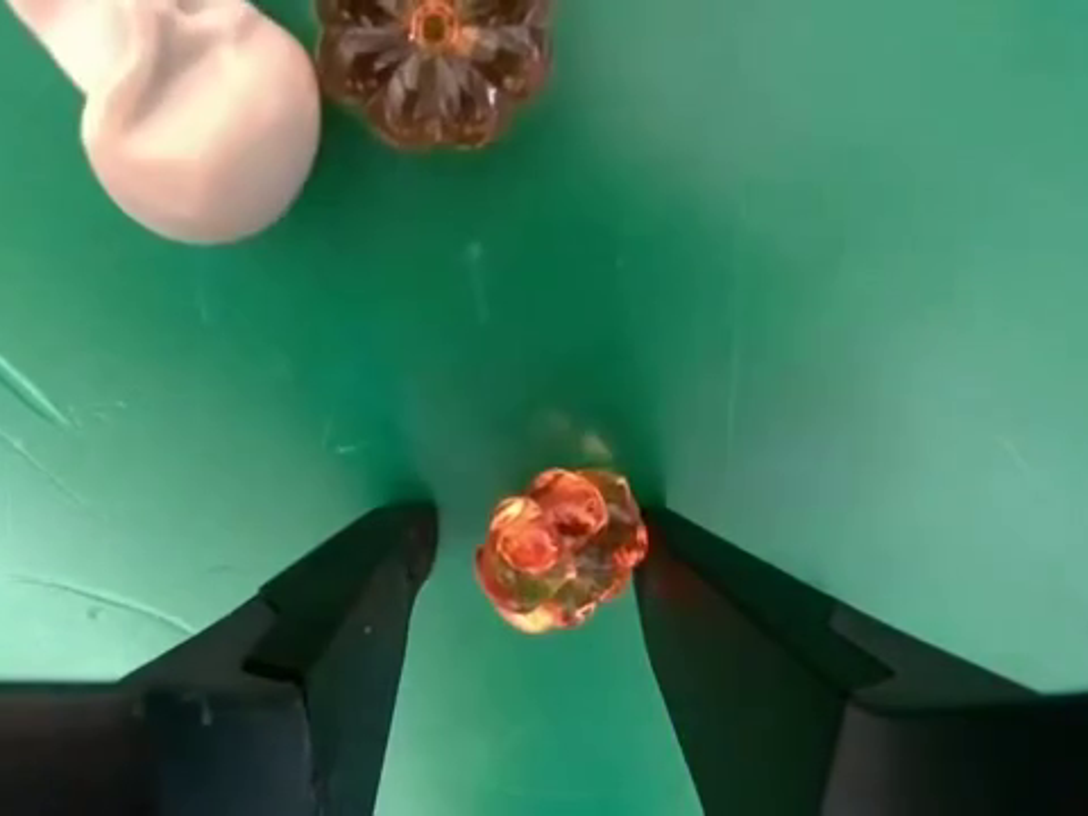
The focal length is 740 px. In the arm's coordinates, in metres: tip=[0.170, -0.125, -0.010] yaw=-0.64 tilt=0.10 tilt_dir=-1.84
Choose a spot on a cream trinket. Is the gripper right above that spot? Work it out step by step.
Cream trinket: pixel (189, 114)
Where the gripper would land: (528, 537)
Offset right in the image ~ -0.036 m
Offset up in the image ~ 0.060 m
Image right, in the arm's axes = (cos(yaw), sin(yaw)) = (cos(-0.64), sin(-0.64)) = (0.802, -0.597)
Image up, in the arm's axes = (-sin(yaw), cos(yaw)) = (0.597, 0.802)
Move = offset right * image right + offset up * image up = -0.036 * (0.802, -0.597) + 0.060 * (0.597, 0.802) = (0.007, 0.070) m
Target = tip + move = (0.170, -0.125) + (0.007, 0.070) = (0.177, -0.055) m
Distance to move = sqrt(0.007**2 + 0.070**2) = 0.070 m
Lined up (within 0.02 m)? 0.070 >= 0.02, so no
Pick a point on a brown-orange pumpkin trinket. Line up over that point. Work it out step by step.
Brown-orange pumpkin trinket: pixel (431, 55)
Where the gripper would land: (528, 537)
Offset right in the image ~ -0.013 m
Offset up in the image ~ 0.065 m
Image right, in the arm's axes = (cos(yaw), sin(yaw)) = (cos(-0.64), sin(-0.64)) = (0.802, -0.597)
Image up, in the arm's axes = (-sin(yaw), cos(yaw)) = (0.597, 0.802)
Move = offset right * image right + offset up * image up = -0.013 * (0.802, -0.597) + 0.065 * (0.597, 0.802) = (0.028, 0.060) m
Target = tip + move = (0.170, -0.125) + (0.028, 0.060) = (0.198, -0.065) m
Distance to move = sqrt(0.028**2 + 0.060**2) = 0.066 m
Lined up before the move (within 0.02 m)? 0.066 >= 0.02, so no
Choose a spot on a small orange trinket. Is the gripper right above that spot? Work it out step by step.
Small orange trinket: pixel (561, 547)
Where the gripper would land: (528, 537)
Offset right in the image ~ 0.001 m
Offset up in the image ~ 0.008 m
Image right, in the arm's axes = (cos(yaw), sin(yaw)) = (cos(-0.64), sin(-0.64)) = (0.802, -0.597)
Image up, in the arm's axes = (-sin(yaw), cos(yaw)) = (0.597, 0.802)
Move = offset right * image right + offset up * image up = 0.001 * (0.802, -0.597) + 0.008 * (0.597, 0.802) = (0.006, 0.006) m
Target = tip + move = (0.170, -0.125) + (0.006, 0.006) = (0.176, -0.119) m
Distance to move = sqrt(0.006**2 + 0.006**2) = 0.008 m
Lined up (within 0.02 m)? 0.008 < 0.02, so yes
